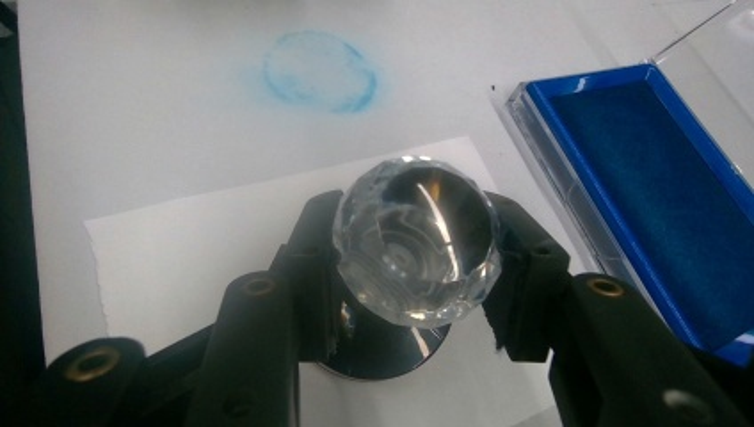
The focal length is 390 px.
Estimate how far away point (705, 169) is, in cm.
17.7
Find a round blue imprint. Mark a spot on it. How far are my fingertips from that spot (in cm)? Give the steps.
Where the fingertips would meet: at (406, 235), depth ≈ 11.2 cm
Round blue imprint: at (320, 77), depth ≈ 16.6 cm
Ahead = object depth - fingertip depth = 16.6 - 11.2 = 5.4 cm
Right of the fingertips ≈ -3.3 cm
Down from the fingertips ≈ -6.5 cm
Distance = sqrt(ahead^2 + right^2 + down^2) = sqrt(5.4^2 + (-3.3)^2 + (-6.5)^2) = 9.1 cm
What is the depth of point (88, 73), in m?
0.14
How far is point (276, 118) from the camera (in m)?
0.15
